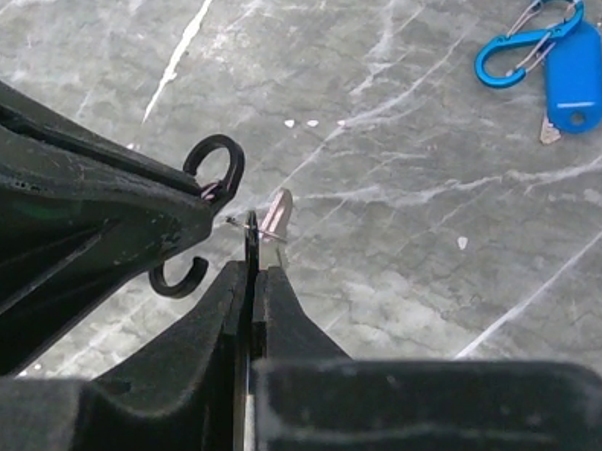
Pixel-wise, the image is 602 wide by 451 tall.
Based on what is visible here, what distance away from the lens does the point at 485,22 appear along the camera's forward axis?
26.3 centimetres

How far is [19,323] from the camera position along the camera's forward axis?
131mm

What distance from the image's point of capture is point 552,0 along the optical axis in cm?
25.6

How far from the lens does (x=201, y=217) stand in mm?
167

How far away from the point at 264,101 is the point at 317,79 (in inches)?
1.06

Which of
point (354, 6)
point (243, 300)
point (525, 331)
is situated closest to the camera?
point (243, 300)

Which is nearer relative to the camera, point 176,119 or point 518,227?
point 518,227

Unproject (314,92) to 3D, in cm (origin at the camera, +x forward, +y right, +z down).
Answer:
(27.6, 0.6, -6.2)

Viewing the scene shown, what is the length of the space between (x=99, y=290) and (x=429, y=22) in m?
0.194

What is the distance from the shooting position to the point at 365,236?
0.858ft

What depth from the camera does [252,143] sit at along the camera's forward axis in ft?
0.915

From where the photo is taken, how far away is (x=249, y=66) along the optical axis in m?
0.285

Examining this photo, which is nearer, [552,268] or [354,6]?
[552,268]

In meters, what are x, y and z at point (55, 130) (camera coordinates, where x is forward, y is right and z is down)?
(0.128, -0.054, -0.021)

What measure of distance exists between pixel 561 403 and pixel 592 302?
9.00 inches

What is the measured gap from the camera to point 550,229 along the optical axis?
9.66 inches

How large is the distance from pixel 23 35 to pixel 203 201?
8.53 inches

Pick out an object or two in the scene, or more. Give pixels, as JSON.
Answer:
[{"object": "clip", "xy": [215, 165]}]
